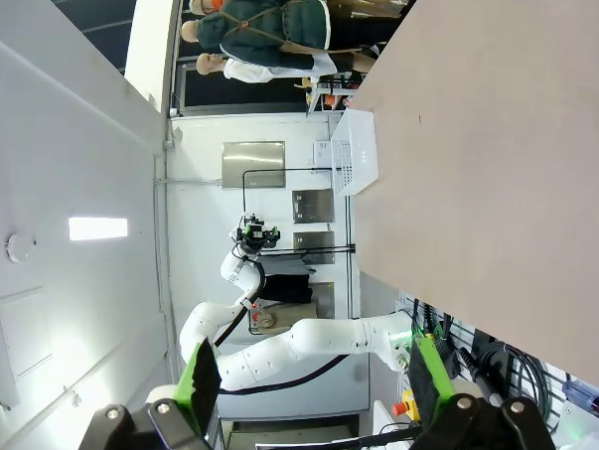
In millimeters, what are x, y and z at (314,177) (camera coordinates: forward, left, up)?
(4337, -179, 577)

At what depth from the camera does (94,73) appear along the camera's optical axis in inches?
91.20

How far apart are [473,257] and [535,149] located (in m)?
0.20

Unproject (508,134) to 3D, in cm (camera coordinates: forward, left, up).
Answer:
(38.3, -25.5, 11.4)

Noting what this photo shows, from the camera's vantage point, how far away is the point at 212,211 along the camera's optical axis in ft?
13.75

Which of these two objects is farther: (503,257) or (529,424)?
(503,257)

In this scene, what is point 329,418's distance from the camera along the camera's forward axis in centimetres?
443.1

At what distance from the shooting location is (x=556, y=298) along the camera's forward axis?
1.005ft

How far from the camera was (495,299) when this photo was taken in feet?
1.40

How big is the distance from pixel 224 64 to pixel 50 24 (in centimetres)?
129.1

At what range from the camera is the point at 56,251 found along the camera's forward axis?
193.3cm

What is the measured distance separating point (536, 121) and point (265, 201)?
4.00m

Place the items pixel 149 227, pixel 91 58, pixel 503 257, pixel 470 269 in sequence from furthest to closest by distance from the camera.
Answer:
pixel 149 227
pixel 91 58
pixel 470 269
pixel 503 257

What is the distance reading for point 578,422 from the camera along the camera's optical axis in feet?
1.16

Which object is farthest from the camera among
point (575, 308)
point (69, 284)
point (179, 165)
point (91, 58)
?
point (179, 165)

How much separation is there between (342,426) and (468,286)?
15.726ft

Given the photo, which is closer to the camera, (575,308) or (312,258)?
(575,308)

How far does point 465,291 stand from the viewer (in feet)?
1.66

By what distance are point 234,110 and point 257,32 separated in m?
2.52

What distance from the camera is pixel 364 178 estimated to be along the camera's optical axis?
0.93 m

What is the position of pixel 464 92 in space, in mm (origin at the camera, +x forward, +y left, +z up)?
(476, -244, 200)

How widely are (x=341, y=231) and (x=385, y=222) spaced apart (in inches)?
136.16

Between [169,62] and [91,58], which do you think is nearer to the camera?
[91,58]
